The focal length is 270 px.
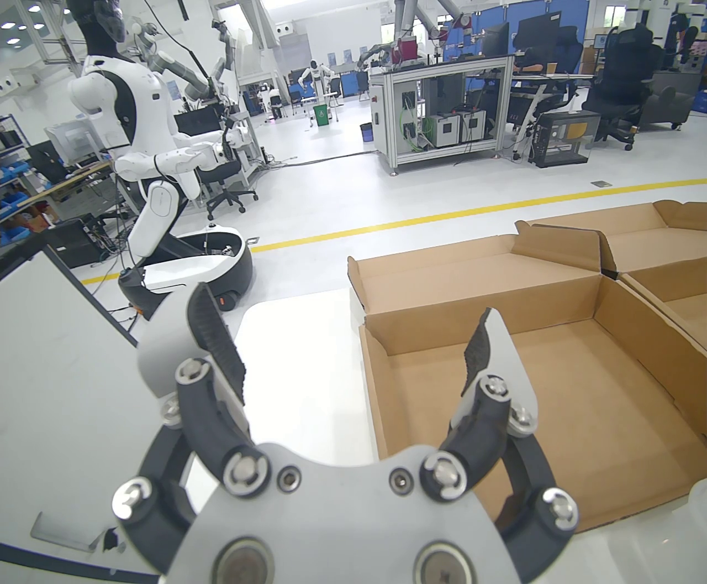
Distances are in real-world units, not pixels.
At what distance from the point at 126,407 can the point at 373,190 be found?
2.52 m

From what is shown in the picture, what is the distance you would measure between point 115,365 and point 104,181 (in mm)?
4007

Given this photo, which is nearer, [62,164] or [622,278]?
[622,278]

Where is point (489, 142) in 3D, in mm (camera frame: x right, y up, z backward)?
(1469, 1555, -2605)

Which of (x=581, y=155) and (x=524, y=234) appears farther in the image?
(x=581, y=155)

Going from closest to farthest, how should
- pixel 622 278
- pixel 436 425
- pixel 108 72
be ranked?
pixel 436 425 → pixel 622 278 → pixel 108 72

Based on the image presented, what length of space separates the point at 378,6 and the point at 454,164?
4390mm

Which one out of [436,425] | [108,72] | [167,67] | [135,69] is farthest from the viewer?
[167,67]

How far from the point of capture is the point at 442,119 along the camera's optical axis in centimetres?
247.4

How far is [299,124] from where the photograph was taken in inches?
219.42

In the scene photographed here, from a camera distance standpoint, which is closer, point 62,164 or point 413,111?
point 413,111

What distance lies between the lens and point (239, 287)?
158.4cm

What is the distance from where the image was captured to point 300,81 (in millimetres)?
5055

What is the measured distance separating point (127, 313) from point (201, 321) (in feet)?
6.94

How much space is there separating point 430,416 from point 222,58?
4.80 meters

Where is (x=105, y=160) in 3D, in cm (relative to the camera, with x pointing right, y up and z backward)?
(-291.3, 164.7, -302.7)

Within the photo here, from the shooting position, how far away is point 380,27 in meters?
4.71

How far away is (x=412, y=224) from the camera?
6.454 feet

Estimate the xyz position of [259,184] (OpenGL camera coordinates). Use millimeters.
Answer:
(-1084, 1411, -3338)

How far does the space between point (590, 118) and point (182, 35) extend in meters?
5.51

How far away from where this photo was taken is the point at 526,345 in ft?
1.08

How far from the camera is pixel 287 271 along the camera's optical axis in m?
1.80

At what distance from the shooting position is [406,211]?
2.13 m
